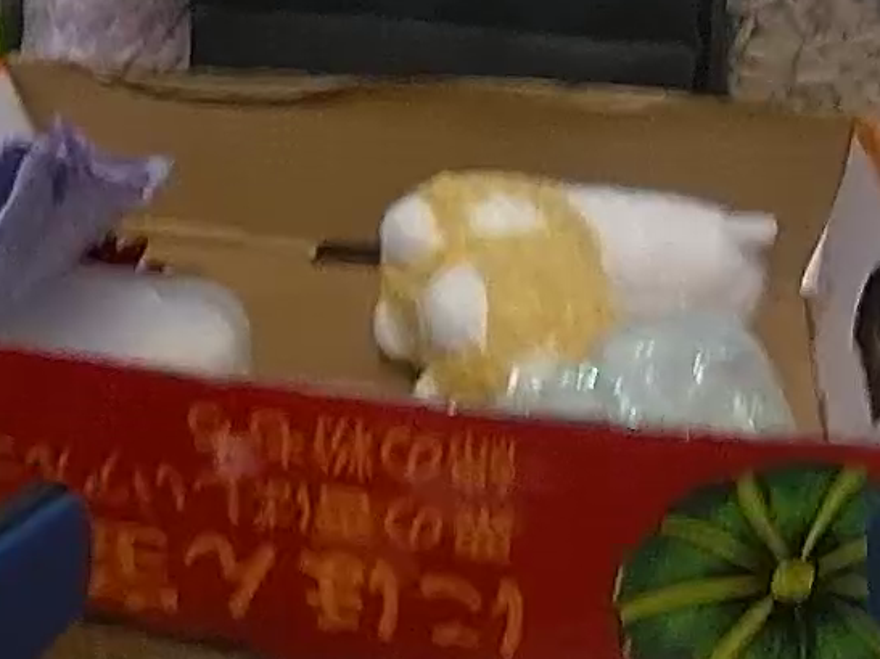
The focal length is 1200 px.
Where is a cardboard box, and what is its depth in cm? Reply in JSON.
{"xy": [298, 513], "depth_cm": 21.3}
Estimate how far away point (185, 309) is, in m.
0.30
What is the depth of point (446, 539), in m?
0.21
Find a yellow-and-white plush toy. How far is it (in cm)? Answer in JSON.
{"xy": [502, 274], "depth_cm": 30.4}
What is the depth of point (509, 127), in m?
0.42
